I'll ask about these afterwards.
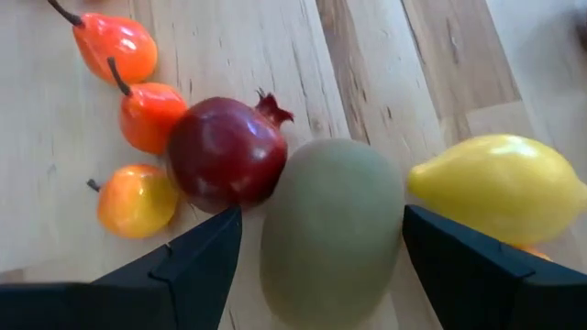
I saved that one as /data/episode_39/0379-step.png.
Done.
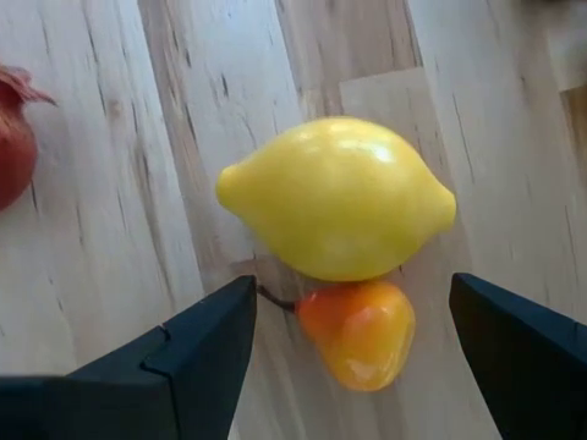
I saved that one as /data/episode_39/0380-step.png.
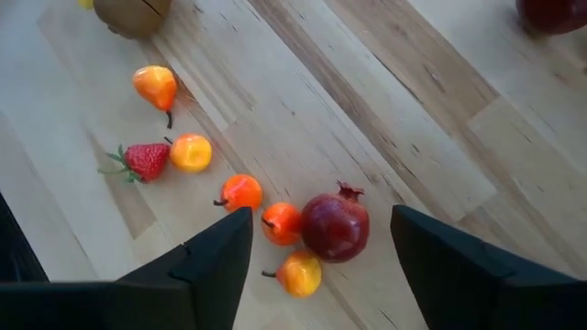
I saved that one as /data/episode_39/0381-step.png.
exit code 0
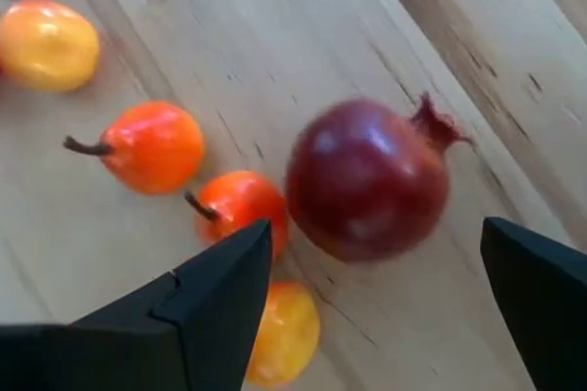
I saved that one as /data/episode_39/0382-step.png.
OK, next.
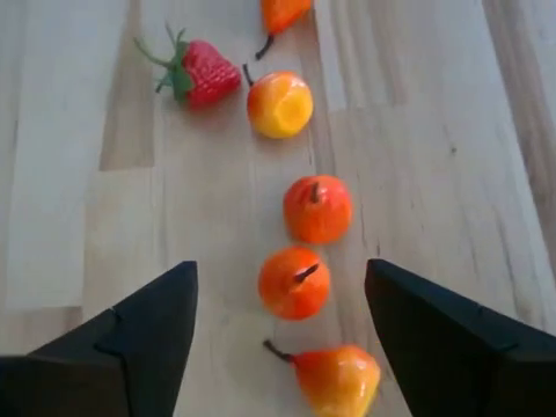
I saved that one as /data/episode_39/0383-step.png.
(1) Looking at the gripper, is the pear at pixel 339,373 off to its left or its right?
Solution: right
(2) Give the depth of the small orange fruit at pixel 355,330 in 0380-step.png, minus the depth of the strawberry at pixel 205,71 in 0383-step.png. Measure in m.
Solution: -0.07
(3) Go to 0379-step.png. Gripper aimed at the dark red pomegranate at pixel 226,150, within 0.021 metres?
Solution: No.
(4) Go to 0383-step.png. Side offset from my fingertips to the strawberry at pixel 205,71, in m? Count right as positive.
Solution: -0.03
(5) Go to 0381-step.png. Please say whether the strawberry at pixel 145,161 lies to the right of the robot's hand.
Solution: No.
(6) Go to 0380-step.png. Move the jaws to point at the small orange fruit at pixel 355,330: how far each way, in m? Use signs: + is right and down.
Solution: (0.00, 0.01)
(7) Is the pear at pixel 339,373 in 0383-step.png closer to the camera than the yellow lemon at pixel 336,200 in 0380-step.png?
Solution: No.
